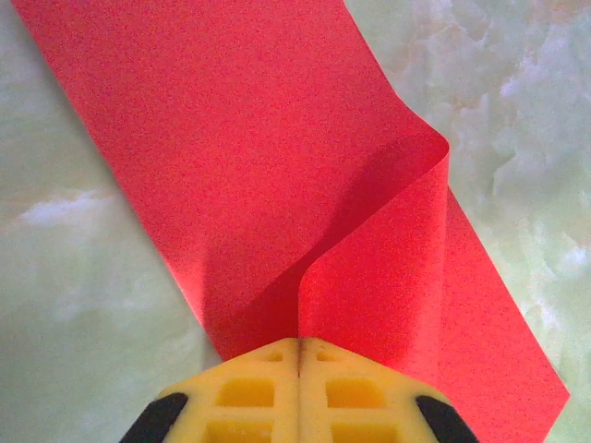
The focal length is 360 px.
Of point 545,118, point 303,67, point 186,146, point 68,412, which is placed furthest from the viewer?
point 545,118

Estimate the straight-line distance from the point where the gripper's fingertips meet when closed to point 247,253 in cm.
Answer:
2.5

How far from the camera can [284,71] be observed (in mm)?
114

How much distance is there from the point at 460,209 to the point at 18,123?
13.5 centimetres

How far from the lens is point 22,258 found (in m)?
0.078

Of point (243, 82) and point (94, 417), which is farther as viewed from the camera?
point (243, 82)

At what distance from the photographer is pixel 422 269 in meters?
0.116

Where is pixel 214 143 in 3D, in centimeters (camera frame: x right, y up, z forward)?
(-2.2, 2.1, 10.0)

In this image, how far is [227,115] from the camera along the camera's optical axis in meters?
0.103

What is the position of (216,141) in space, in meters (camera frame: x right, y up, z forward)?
(-0.022, 0.022, 0.100)

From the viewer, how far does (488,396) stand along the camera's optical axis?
0.393 ft

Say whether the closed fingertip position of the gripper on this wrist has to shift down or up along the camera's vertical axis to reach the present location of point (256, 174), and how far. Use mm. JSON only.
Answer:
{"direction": "up", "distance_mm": 43}

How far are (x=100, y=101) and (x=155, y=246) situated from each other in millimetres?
39

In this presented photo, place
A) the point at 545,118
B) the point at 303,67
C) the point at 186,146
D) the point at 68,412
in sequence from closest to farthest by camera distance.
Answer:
the point at 68,412 → the point at 186,146 → the point at 303,67 → the point at 545,118

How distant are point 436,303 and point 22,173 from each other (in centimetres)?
11.8

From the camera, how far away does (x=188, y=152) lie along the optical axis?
0.097m

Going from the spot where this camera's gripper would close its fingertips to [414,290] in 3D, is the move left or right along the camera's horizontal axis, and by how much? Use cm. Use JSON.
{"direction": "right", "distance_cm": 3.6}

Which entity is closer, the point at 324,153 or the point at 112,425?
the point at 112,425

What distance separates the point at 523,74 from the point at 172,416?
7.69 inches

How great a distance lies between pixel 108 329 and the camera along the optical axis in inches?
3.22

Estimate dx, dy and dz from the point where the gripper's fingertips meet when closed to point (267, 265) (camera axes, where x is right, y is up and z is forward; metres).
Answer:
(-0.009, 0.018, 0.003)

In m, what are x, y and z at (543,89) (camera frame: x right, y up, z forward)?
(0.119, 0.063, 0.172)

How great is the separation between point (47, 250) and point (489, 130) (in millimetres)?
159

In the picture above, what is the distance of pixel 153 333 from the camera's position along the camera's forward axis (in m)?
0.085

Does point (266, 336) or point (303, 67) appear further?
point (303, 67)

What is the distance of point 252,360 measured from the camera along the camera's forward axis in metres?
0.077

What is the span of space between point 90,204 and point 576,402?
7.09 inches
